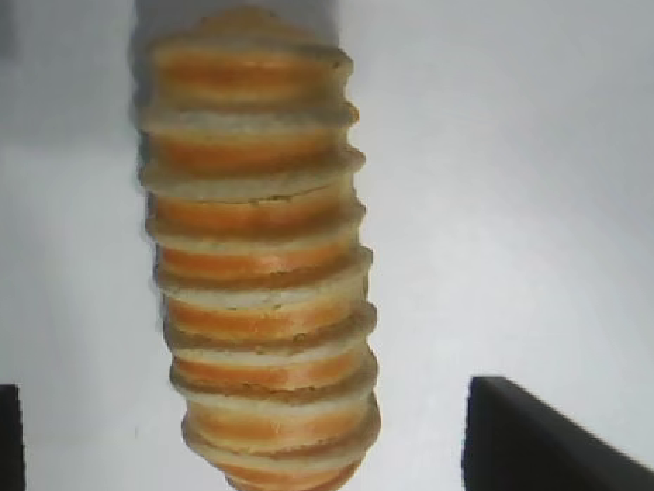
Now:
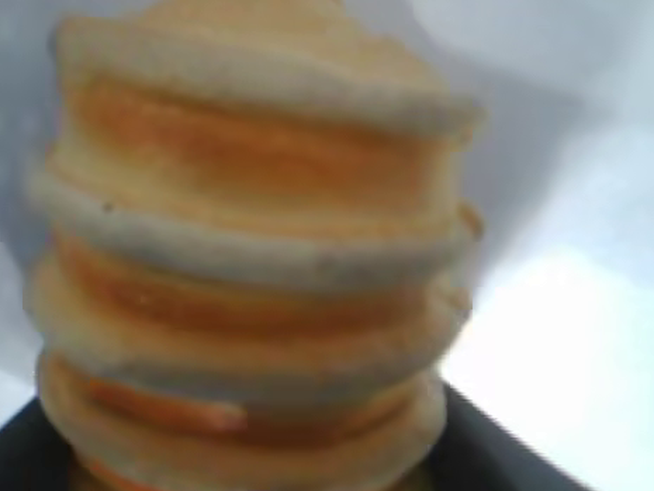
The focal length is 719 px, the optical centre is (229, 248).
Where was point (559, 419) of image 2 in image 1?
[462, 274]
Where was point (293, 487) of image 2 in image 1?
[296, 233]
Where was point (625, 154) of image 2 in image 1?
[474, 101]
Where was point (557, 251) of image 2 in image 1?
[445, 161]
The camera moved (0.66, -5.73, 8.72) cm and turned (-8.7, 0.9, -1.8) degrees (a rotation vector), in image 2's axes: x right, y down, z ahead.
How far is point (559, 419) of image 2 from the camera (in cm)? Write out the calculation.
Match in image 1: (462, 274)
Lens distortion: small
Corrected for the turn = (462, 274) rotated by (8.7, -0.9, 1.8) degrees = (452, 172)
Parallax in y = 172 - 419 = -247 px
Pixels from centre = 172 - 248 = -76 px
Depth = (focal length * move down - pixels from centre * move ahead) / parallax = (719 * (-5.73) - (-76) * 8.72) / (-247) = (-4119.87 - (-662.72)) / (-247) = -3457.15 / (-247) = 14.0 cm
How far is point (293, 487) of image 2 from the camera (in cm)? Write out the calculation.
Match in image 1: (296, 233)
Lens distortion: small
Corrected for the turn = (296, 233) rotated by (8.7, -0.9, 1.8) degrees = (288, 125)
Parallax in y = 125 - 487 = -362 px
Pixels from centre = 125 - 248 = -123 px
Depth = (focal length * move down - pixels from centre * move ahead) / parallax = (719 * (-5.73) - (-123) * 8.72) / (-362) = (-4119.87 - (-1072.56)) / (-362) = -3047.31 / (-362) = 8.4 cm
